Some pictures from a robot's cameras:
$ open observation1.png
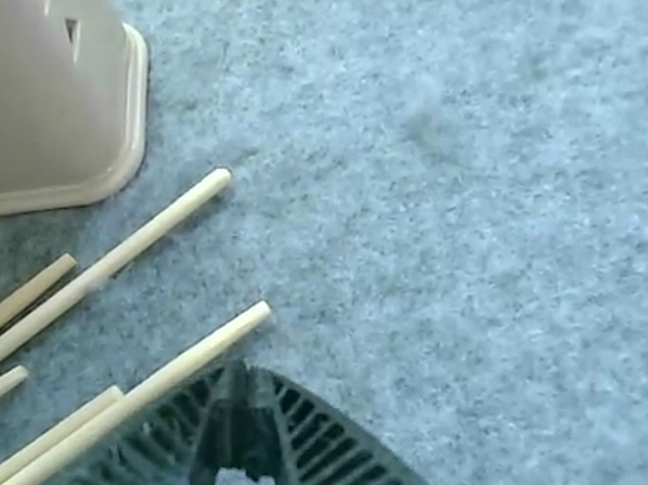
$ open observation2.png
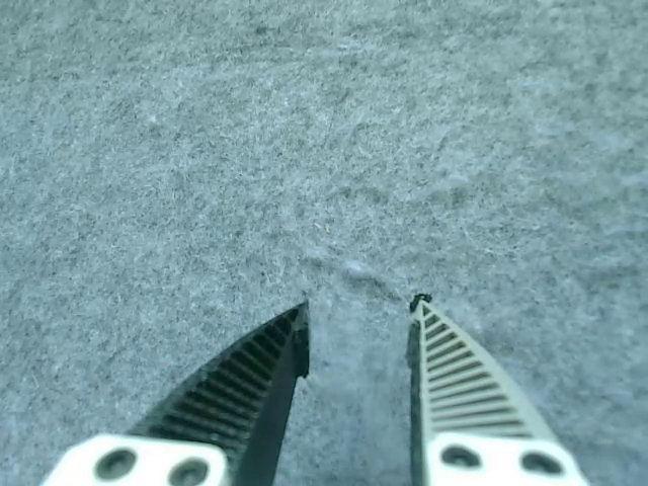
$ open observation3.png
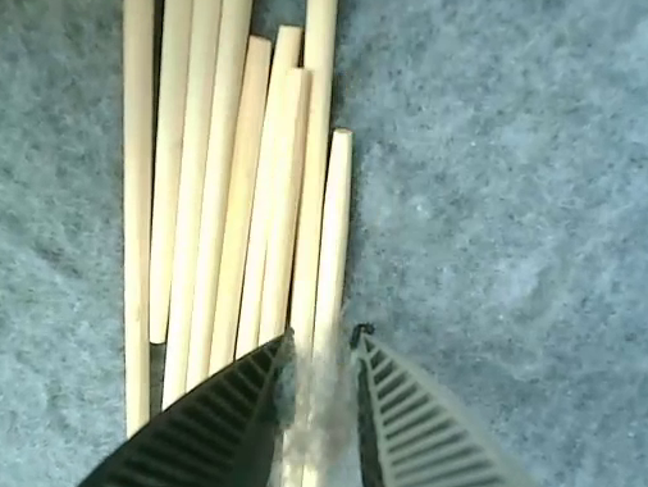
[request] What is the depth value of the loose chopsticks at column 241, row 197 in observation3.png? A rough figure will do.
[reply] 0.13 meters.
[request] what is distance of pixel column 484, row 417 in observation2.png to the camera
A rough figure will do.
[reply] 0.08 meters.
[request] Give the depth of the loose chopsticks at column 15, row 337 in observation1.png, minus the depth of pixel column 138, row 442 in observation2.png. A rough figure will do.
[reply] 0.11 meters.
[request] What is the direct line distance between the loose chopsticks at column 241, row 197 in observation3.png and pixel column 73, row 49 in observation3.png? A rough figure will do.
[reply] 0.05 meters.
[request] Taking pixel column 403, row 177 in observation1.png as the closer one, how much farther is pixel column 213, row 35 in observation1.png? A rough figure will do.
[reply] 0.03 meters.
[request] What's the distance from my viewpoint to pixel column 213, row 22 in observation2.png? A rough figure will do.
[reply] 0.21 meters.
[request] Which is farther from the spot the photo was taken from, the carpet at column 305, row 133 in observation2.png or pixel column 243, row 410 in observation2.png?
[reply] The carpet at column 305, row 133 in observation2.png.
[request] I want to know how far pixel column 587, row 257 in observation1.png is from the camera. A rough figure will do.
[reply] 0.18 meters.
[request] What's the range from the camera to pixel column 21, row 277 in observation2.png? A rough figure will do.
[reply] 0.21 meters.
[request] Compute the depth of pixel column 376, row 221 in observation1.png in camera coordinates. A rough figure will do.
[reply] 0.19 meters.
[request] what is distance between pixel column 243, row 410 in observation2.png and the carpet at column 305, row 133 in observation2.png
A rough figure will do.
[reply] 0.12 meters.
